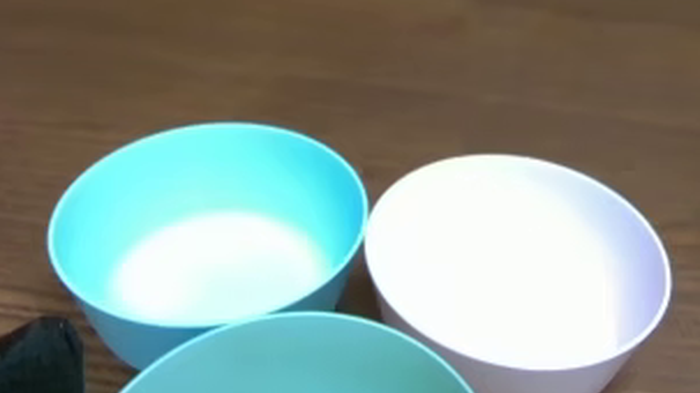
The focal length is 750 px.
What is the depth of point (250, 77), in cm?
47.5
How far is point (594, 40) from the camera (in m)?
0.569
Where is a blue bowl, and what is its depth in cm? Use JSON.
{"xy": [206, 225], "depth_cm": 34.7}
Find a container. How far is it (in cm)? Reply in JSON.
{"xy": [518, 269], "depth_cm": 34.2}
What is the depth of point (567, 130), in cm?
45.8
